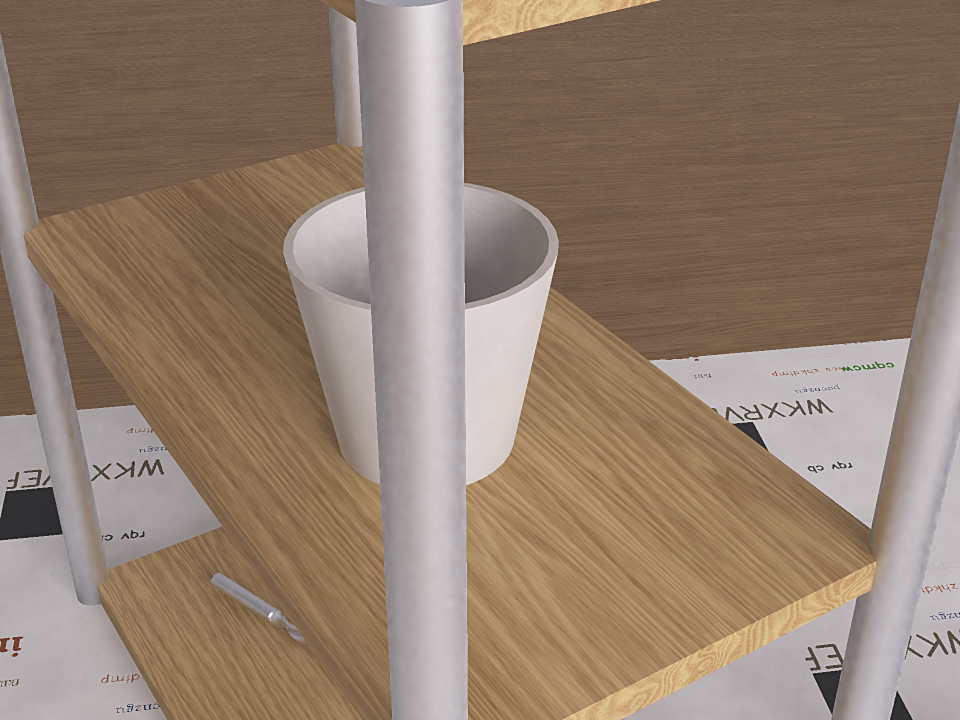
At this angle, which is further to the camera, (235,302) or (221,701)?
(221,701)

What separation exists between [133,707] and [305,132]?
2.490 meters

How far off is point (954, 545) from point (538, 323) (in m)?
0.422

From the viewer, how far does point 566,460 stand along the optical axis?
0.462m

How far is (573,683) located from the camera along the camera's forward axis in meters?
0.379

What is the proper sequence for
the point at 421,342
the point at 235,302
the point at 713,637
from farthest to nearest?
1. the point at 235,302
2. the point at 713,637
3. the point at 421,342

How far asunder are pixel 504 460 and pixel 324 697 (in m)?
0.239

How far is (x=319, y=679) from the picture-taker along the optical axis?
0.657m

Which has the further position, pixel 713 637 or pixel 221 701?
pixel 221 701

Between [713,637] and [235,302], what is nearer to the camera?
[713,637]

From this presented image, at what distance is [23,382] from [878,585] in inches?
79.03

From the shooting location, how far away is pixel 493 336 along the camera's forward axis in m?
0.410

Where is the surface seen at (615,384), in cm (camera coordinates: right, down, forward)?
(4.9, 0.9, 50.0)

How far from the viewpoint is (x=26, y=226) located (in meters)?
0.595

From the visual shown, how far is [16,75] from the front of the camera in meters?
3.321

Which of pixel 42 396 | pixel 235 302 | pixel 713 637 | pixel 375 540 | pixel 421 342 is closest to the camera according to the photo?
pixel 421 342

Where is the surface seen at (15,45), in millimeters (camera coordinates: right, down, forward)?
(-1184, -801, 3487)

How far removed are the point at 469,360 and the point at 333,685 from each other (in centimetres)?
29.5

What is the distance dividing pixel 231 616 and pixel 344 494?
0.893 ft

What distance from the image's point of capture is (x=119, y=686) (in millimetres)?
670

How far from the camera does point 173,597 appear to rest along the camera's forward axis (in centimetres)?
70.4

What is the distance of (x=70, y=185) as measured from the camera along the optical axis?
9.278 ft

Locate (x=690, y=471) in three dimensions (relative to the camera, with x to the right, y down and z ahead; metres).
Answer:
(0.070, 0.037, 0.457)
